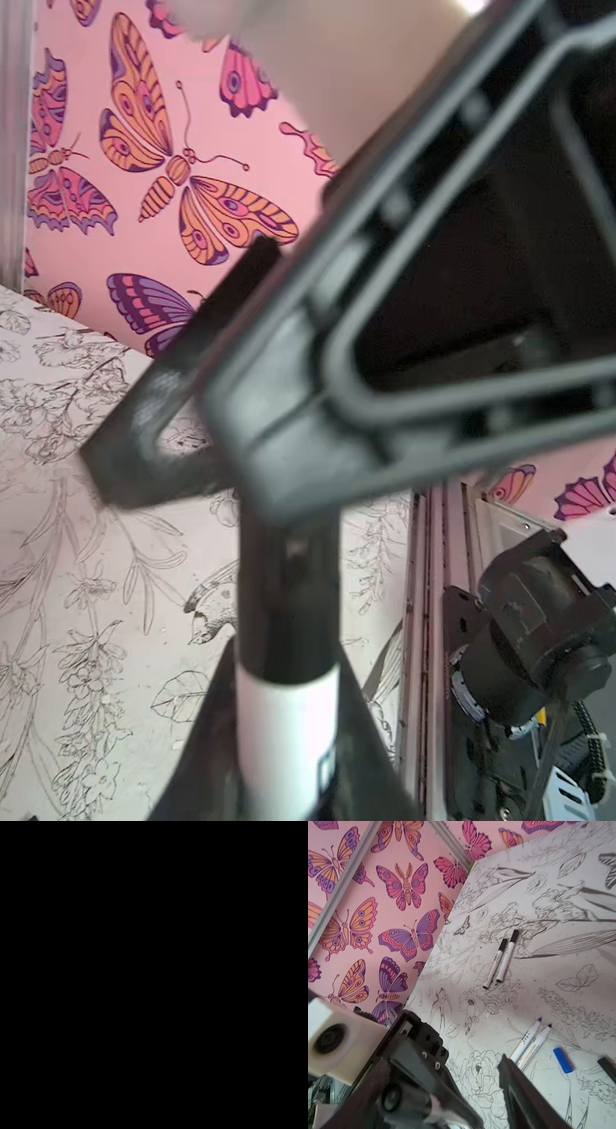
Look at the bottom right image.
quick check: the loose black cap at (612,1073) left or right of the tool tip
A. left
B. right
B. right
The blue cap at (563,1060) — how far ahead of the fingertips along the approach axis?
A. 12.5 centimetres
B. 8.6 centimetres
A. 12.5 centimetres
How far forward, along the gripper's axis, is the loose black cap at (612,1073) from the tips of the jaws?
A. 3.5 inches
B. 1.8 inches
A. 3.5 inches
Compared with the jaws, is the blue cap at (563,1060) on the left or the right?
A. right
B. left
A. right
